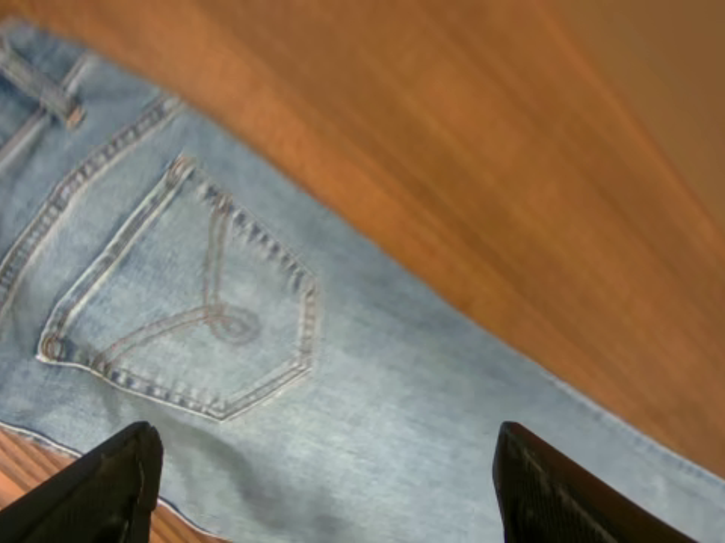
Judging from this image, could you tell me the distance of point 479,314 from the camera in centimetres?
40.6

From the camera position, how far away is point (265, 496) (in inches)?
12.43

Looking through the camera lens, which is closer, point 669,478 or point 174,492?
point 174,492

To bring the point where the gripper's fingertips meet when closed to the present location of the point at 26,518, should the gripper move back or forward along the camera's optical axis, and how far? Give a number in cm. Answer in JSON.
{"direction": "back", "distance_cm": 3.8}

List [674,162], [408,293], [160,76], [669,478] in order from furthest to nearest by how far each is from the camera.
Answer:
[674,162] > [669,478] > [408,293] > [160,76]

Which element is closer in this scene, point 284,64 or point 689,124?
point 284,64

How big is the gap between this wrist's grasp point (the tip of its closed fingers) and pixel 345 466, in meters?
0.268

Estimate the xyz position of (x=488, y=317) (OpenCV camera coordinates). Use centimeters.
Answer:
(10.3, 3.8, 41.0)

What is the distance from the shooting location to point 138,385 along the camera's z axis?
0.949 ft

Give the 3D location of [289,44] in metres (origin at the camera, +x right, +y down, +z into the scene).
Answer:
(-0.054, -0.167, 0.357)

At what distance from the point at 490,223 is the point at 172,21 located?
0.937 feet

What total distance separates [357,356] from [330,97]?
194 millimetres

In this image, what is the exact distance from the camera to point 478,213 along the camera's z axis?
1.366 ft

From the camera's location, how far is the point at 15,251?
268mm

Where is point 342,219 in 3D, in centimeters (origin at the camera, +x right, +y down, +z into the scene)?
(-1.6, -3.8, 36.0)

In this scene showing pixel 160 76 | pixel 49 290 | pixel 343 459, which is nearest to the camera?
pixel 49 290

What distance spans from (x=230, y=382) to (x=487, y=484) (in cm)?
22.2

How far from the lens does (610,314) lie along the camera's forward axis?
473 millimetres

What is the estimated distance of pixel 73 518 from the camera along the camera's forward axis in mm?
62

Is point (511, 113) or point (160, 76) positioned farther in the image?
point (511, 113)

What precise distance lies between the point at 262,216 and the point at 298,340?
8.9cm

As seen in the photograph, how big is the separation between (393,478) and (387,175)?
0.227 metres

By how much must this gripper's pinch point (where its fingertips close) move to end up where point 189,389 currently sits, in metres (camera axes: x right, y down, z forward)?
(-0.102, 0.041, 0.207)

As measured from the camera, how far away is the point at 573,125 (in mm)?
477

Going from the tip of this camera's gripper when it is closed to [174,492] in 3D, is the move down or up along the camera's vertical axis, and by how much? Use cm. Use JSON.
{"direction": "down", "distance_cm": 10.2}

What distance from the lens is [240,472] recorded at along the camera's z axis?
0.310m

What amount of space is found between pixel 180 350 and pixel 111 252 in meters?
0.074
